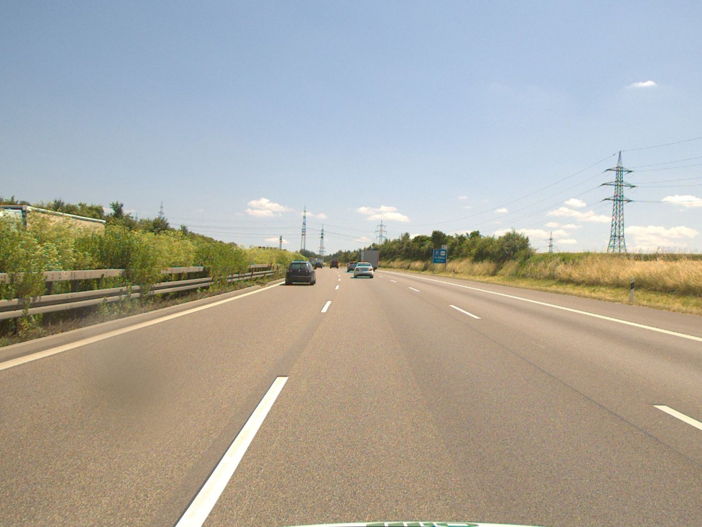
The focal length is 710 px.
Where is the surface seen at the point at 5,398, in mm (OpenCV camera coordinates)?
(-3735, 1391, 7860)

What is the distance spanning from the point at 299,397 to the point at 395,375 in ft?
6.58

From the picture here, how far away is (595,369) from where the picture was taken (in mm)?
10130

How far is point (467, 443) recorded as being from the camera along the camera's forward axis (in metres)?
5.97

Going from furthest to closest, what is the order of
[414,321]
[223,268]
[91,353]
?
1. [223,268]
2. [414,321]
3. [91,353]

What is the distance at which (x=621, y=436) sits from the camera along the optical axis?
615cm

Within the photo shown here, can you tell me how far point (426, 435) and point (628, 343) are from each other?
28.5ft

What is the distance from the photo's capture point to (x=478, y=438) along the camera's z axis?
6.12 m

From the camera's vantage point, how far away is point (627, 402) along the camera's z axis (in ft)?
25.1

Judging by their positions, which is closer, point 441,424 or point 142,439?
point 142,439

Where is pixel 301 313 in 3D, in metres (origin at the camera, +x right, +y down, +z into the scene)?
(-1.39, 1.35, 20.18)

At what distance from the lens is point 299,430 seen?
21.4 feet

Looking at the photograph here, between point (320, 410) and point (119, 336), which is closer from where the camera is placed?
point (320, 410)

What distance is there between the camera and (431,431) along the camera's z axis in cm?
631

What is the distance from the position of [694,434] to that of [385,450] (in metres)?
2.85

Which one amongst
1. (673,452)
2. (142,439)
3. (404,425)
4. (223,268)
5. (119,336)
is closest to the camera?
(673,452)

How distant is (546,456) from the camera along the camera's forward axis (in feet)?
18.5

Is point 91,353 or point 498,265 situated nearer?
point 91,353

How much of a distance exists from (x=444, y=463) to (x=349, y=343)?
768 cm

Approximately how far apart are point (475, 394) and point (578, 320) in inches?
461

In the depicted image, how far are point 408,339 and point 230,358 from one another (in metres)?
4.14

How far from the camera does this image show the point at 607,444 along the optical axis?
233 inches

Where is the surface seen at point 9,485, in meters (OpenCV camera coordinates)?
(-2.26, 1.40, 4.82)
